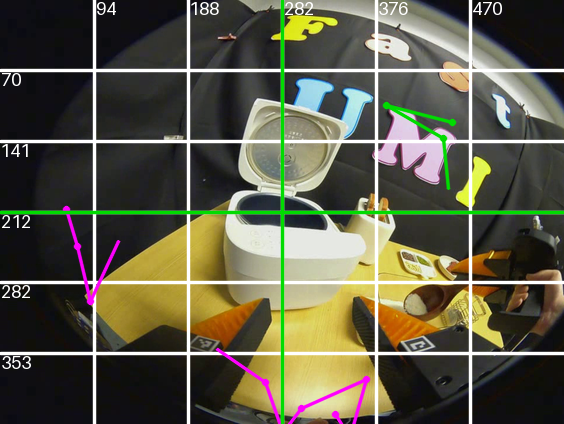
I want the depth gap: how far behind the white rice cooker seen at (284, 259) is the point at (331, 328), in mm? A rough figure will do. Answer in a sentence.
Behind the white rice cooker seen at (284, 259), at a greater camera distance, sits the point at (331, 328), by 55 mm.
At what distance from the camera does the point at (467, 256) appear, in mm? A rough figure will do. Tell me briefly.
The point at (467, 256) is at a depth of 673 mm.
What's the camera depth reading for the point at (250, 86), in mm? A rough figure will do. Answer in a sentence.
The point at (250, 86) appears at a camera distance of 671 mm.
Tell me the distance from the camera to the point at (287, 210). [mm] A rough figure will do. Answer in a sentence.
The picture puts the point at (287, 210) at a depth of 491 mm.
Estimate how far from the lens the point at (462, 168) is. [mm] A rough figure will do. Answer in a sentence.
Relative to the camera, the point at (462, 168) sits at a depth of 551 mm.
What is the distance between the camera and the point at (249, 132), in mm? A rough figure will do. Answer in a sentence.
Measured from the camera, the point at (249, 132) is 397 mm away.
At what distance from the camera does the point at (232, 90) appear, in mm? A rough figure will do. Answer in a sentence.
Judging by eye, the point at (232, 90) is 687 mm from the camera.
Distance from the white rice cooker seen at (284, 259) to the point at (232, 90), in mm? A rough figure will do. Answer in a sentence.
The straight-line distance between the point at (232, 90) and the white rice cooker seen at (284, 259) is 880 mm.
